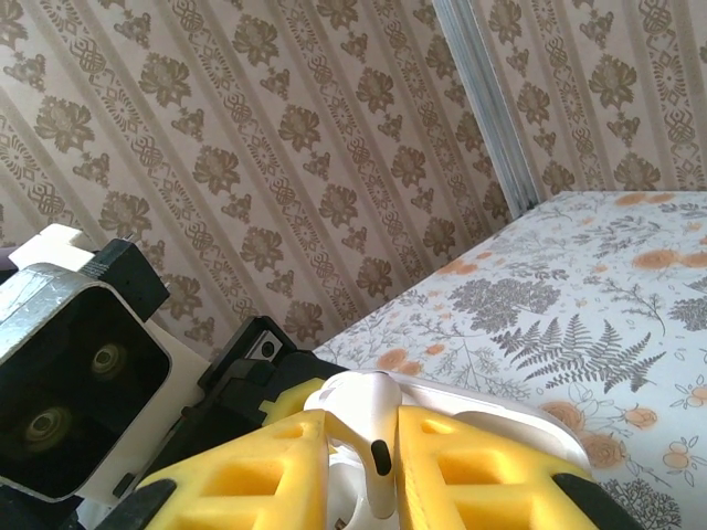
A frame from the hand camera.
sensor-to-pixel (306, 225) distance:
69.1 cm.
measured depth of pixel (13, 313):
9.2 cm.
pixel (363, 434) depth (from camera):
8.2 cm.
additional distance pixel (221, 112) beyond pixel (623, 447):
33.5 cm.
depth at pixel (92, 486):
12.2 cm.
